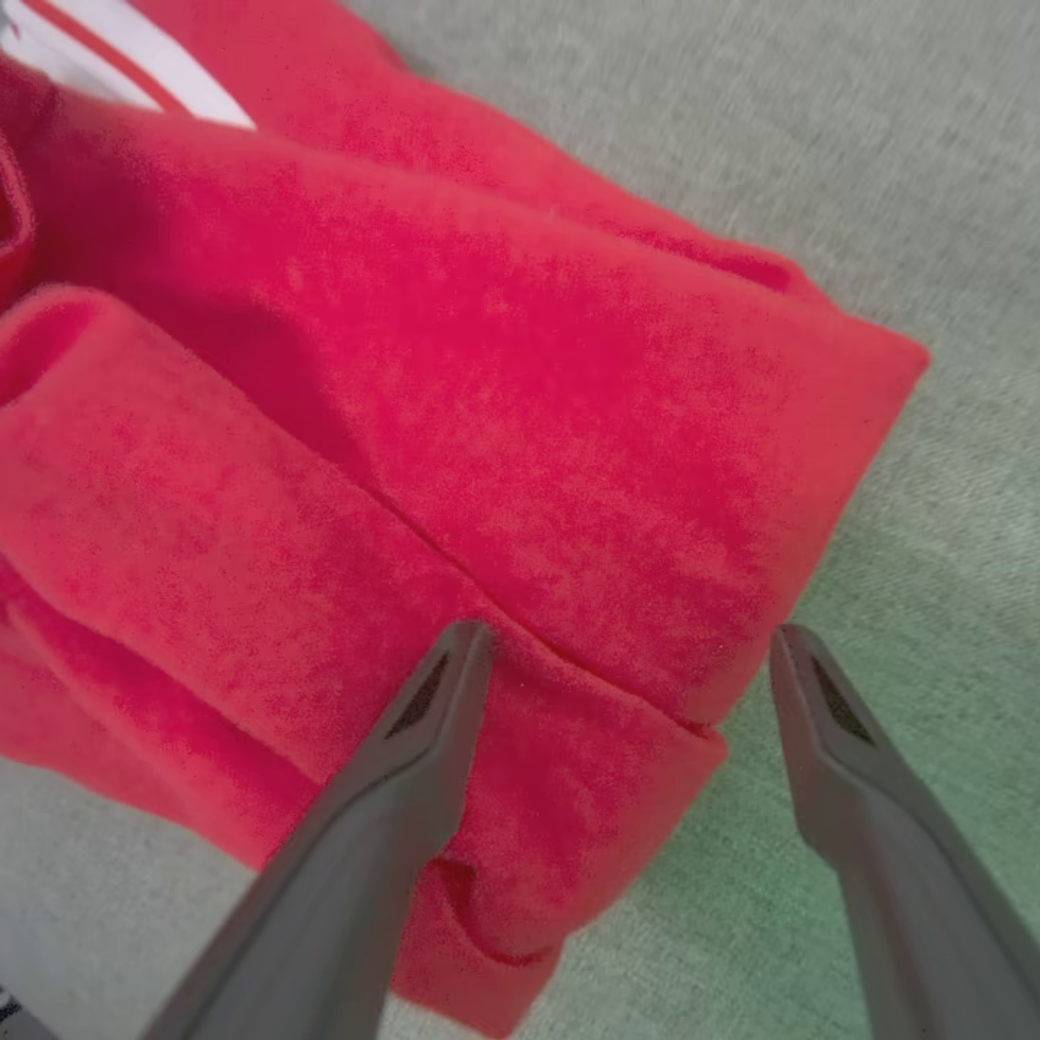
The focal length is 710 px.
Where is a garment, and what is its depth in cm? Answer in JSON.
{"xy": [192, 399], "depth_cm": 11.5}
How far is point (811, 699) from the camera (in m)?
0.09
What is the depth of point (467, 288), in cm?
12.5
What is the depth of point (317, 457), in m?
0.12
